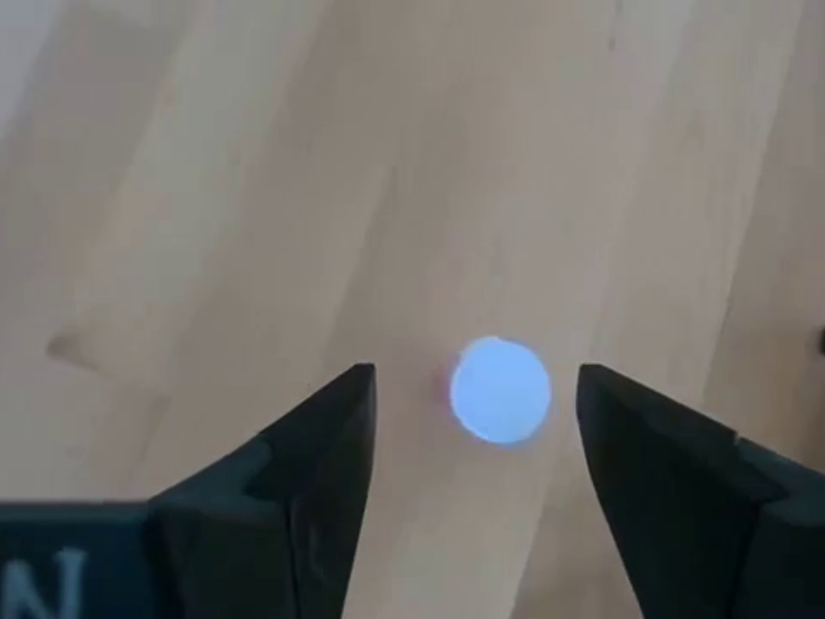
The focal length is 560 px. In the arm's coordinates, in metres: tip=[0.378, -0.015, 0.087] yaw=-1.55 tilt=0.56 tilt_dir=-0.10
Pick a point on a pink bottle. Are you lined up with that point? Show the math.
Pink bottle: pixel (497, 391)
Going straight down, the gripper lands at: (446, 406)
Error right in the picture ≈ 0.013 m
Error up in the picture ≈ 0.004 m
Picture right, in the arm's axes = (cos(yaw), sin(yaw)) = (cos(-1.55), sin(-1.55)) = (0.021, -1.000)
Picture up, in the arm's axes = (-sin(yaw), cos(yaw)) = (1.000, 0.021)
Move = error right × picture right + error up × picture up = 0.013 × (0.021, -1.000) + 0.004 × (1.000, 0.021) = (0.004, -0.013) m
Target = tip + move = (0.378, -0.015) + (0.004, -0.013) = (0.382, -0.028) m
Length of the move = √(0.004² + (-0.013)²) = 0.014 m
Lined up (within 0.02 m)? 0.014 < 0.02, so yes
